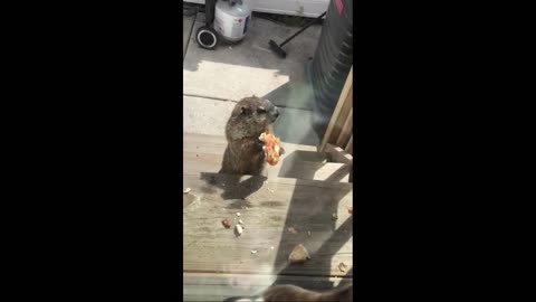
### Figure out the depth difference between the pizza slice at pixel x=270, y=148 and the closer surface at x=314, y=224
(a) 0.8 feet
(b) 1.6 feet
b

### Now find how far the pizza slice at pixel x=270, y=148 is from the surface at x=306, y=217.
(a) 1.8 feet
(b) 2.9 feet
a

### Depth of the surface at x=287, y=216 from the viewer?
(a) 2.8 feet
(b) 4.6 feet
b

